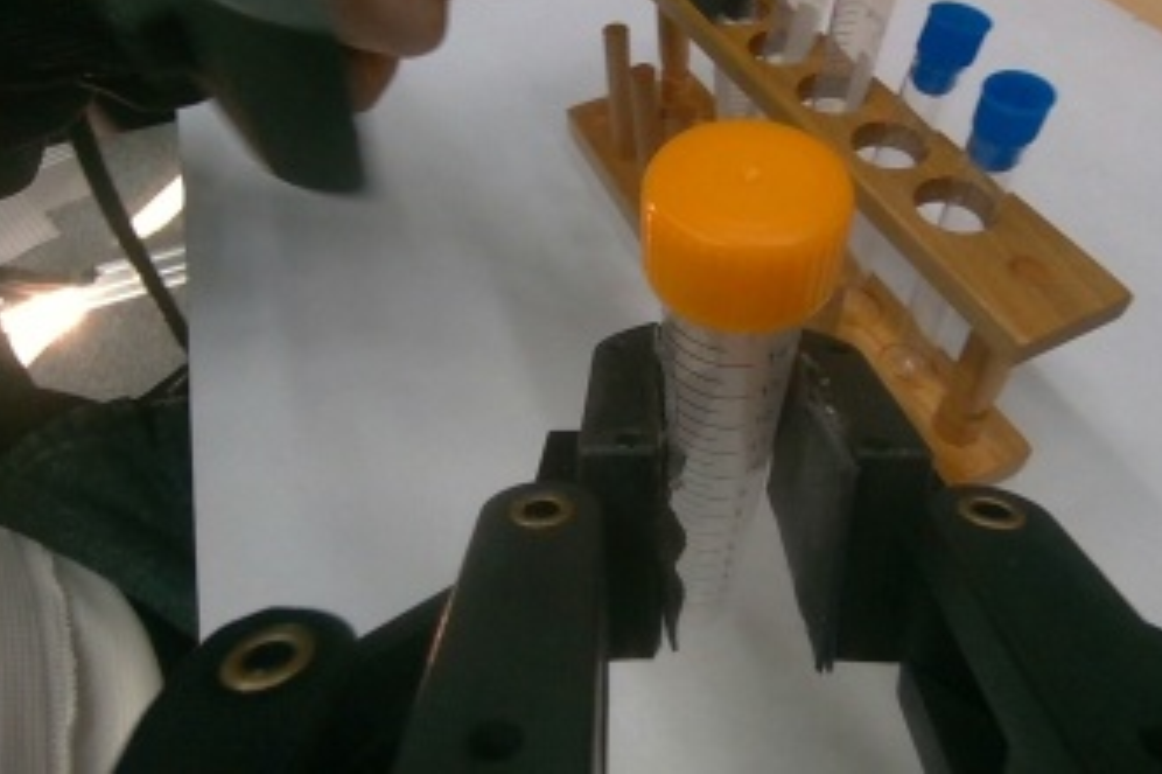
The breadth of the cap at <960, 26> is about 1.4 centimetres.
Comparing how far the cap at <960, 26> and the orange-capped tube at <747, 187> are from the camera, the nearer is the orange-capped tube.
The range from the camera to the wooden rack is 18.4 centimetres.
